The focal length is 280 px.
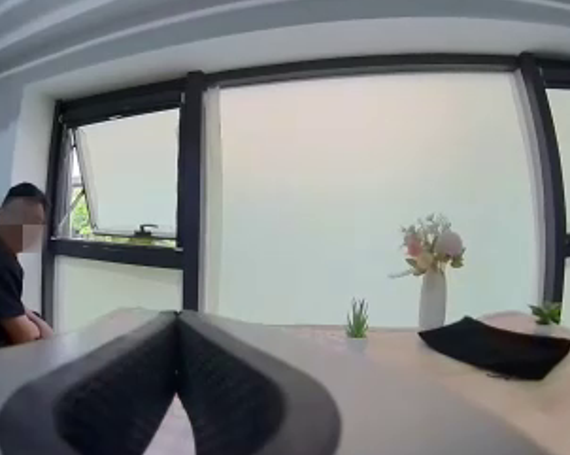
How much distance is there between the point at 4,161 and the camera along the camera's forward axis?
0.994 metres

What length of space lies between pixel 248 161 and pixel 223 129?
8.13 inches

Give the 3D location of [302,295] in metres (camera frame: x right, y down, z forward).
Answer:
(0.084, 0.301, 1.329)

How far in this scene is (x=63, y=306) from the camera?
1.338 metres

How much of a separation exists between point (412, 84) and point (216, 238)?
1186 mm

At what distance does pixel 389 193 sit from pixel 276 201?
1.642 ft

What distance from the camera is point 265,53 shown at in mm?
1133

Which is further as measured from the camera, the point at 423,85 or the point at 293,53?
the point at 423,85

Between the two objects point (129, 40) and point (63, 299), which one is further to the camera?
point (63, 299)

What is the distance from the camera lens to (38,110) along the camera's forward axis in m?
1.102

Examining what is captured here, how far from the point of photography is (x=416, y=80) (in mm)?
1287

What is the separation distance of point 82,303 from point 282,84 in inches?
63.16

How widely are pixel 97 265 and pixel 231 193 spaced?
832 millimetres

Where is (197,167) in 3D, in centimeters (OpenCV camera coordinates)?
(-38.2, -26.7, 121.4)

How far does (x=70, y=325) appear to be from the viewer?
1336 mm

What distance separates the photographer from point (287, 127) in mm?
1312

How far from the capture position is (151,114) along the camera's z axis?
1.307 metres

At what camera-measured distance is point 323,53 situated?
1.180 meters

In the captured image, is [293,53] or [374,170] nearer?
[293,53]

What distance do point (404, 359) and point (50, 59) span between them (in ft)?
6.305

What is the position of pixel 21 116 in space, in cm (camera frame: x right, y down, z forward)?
(-136.7, -56.5, 99.6)
